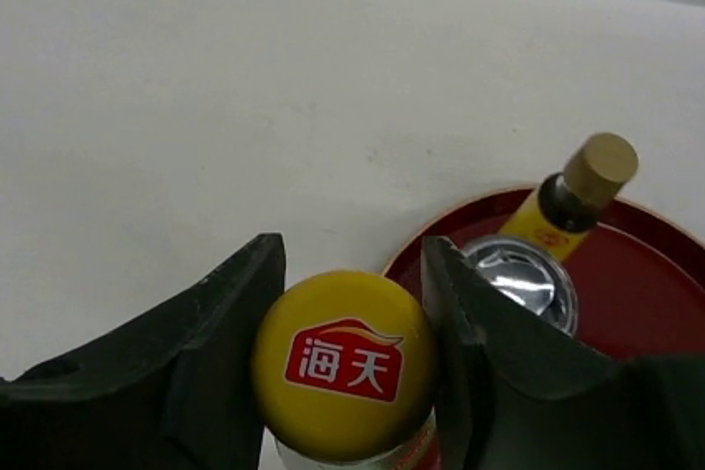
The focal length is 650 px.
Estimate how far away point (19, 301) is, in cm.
38.8
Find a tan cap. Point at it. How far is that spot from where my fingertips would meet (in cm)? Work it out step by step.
Where the fingertips would meet: at (351, 250), depth ~ 14.9 cm
Tan cap: at (604, 165), depth ~ 30.9 cm
Ahead = object depth - fingertip depth = 30.9 - 14.9 = 16.0 cm
Right of the fingertips ~ 11.6 cm
Down from the fingertips ~ -2.3 cm
Straight-line distance = sqrt(ahead**2 + right**2 + down**2) = sqrt(16.0**2 + 11.6**2 + (-2.3)**2) = 19.9 cm
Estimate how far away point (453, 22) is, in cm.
54.7
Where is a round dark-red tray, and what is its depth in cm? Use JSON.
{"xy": [655, 294], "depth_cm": 45.2}
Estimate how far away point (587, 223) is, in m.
0.344
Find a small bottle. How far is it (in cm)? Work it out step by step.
Pixel: (559, 211)
Edges: (552, 177), (597, 215)
Size in pixels = sqrt((597 - 552)**2 + (215 - 177)**2) = 59 px
Actual size ~ 3.1 cm
Depth = focal length * actual size / size in pixels = 650 * 3.1 / 59 = 34.2 cm
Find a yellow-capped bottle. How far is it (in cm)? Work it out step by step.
Pixel: (345, 344)
Edges: (255, 391), (434, 391)
Size in pixels = 434 - 255 = 179 px
Actual size ~ 2.9 cm
Depth = focal length * actual size / size in pixels = 650 * 2.9 / 179 = 10.5 cm
